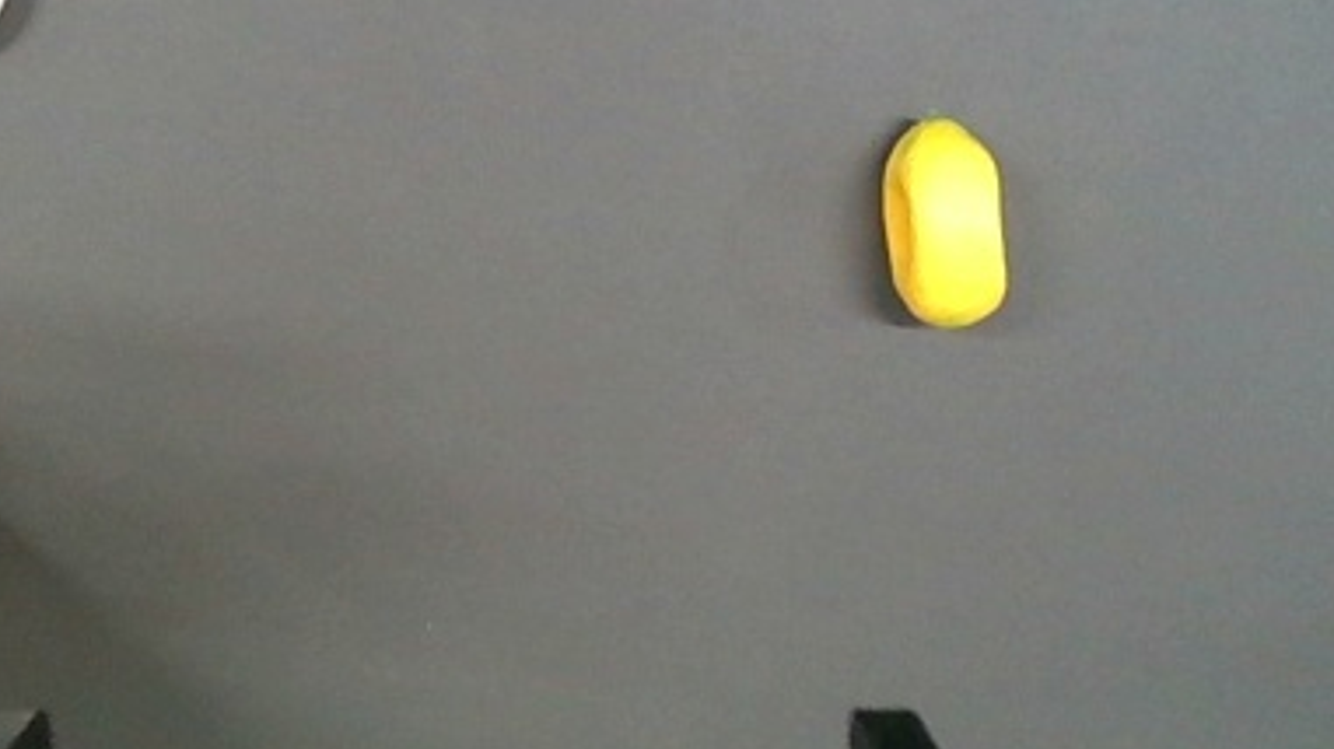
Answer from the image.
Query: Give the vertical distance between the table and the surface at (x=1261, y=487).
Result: About 0.0 cm.
